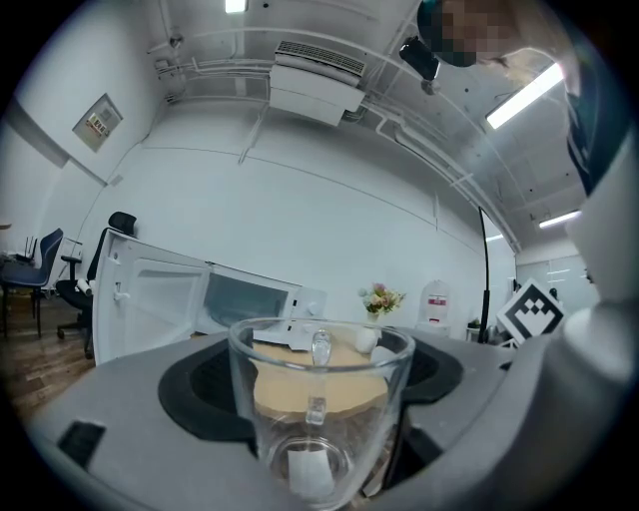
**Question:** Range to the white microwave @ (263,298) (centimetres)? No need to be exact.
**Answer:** roughly 63 cm

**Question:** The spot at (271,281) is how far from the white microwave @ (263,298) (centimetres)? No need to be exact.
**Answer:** roughly 16 cm

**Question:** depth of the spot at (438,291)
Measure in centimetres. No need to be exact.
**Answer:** roughly 142 cm

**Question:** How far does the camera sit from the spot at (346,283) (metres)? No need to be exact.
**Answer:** roughly 1.41 m

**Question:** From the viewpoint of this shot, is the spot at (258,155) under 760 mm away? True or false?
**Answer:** false

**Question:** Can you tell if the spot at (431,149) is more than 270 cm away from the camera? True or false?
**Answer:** false

